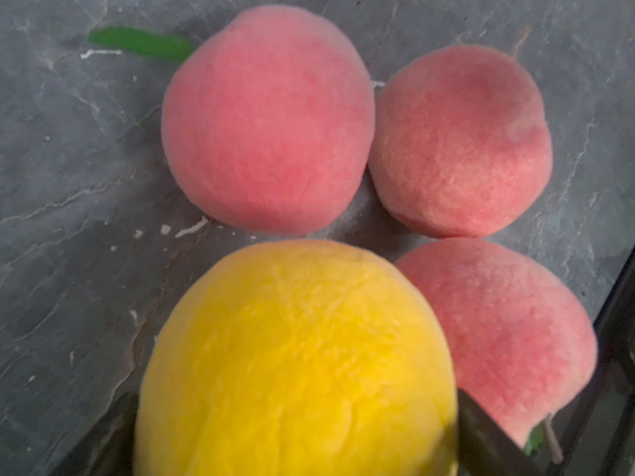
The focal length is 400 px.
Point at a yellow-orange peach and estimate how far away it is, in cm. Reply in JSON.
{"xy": [297, 377], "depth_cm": 6.8}
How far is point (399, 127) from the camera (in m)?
0.16
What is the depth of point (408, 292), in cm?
8.5
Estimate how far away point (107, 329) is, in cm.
13.6
